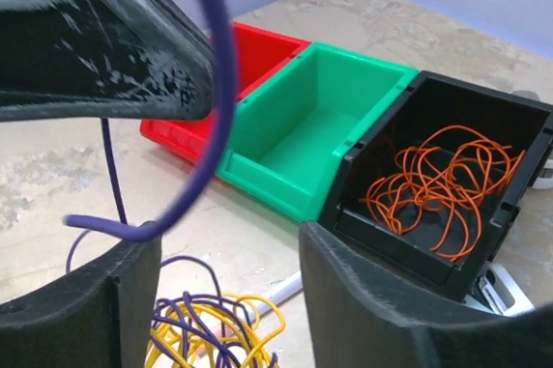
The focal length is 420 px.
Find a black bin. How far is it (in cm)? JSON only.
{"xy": [443, 101], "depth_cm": 38.9}
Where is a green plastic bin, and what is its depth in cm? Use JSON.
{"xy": [305, 116], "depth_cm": 49.1}
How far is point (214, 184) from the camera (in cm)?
45.0
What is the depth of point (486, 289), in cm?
29.9
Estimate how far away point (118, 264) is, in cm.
10.0
